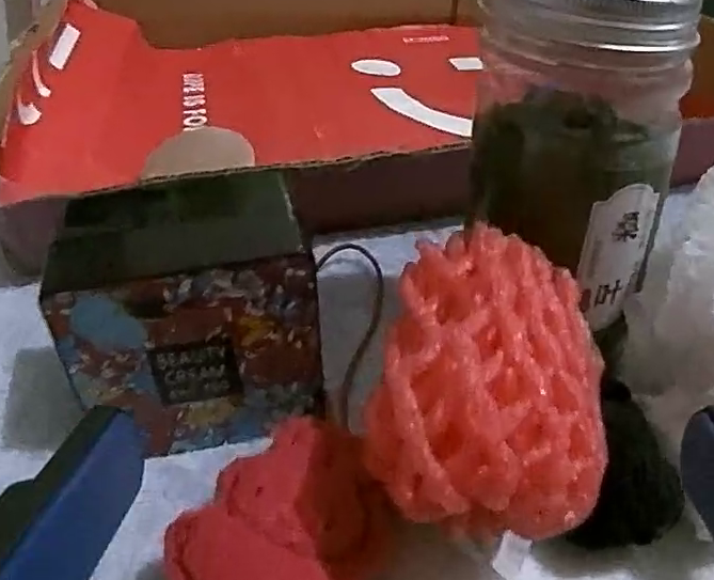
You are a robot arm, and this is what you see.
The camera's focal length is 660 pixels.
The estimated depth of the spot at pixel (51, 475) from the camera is 90 mm.
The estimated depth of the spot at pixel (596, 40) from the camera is 128 mm.
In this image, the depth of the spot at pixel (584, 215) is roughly 154 mm.
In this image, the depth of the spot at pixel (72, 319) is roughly 147 mm.
